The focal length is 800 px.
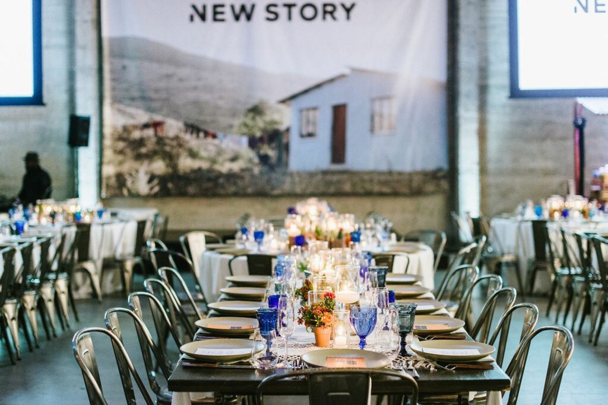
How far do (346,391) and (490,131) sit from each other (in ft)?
34.9

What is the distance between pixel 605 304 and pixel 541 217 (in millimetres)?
3535

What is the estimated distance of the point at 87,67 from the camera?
12.4 metres

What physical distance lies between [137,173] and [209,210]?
1.26 metres

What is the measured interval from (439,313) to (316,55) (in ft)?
29.5

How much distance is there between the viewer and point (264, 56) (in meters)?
12.5

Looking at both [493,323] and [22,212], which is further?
[22,212]

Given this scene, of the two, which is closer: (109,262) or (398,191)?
(109,262)

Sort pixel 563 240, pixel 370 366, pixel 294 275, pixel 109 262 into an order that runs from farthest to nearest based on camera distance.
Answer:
pixel 109 262, pixel 563 240, pixel 294 275, pixel 370 366

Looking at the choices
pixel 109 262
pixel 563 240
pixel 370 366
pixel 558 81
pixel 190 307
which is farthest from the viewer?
pixel 558 81

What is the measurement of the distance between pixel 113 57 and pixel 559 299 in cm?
799

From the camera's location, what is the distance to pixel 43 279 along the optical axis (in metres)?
6.70

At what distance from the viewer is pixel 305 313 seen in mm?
3129

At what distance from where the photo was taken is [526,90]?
469 inches

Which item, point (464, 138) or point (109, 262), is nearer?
point (109, 262)

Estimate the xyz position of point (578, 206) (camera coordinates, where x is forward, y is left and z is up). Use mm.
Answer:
(9781, -3335, -54)

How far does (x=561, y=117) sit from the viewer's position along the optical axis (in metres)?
12.3

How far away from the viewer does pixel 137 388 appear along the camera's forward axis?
5184mm

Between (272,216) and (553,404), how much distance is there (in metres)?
9.94

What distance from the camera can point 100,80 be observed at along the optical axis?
12.5m

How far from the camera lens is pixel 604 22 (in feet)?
38.7

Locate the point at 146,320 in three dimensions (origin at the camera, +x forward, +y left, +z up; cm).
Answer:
(752, 147, -111)

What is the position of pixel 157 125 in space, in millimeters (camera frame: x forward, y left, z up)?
(12508, 2278, 1206)
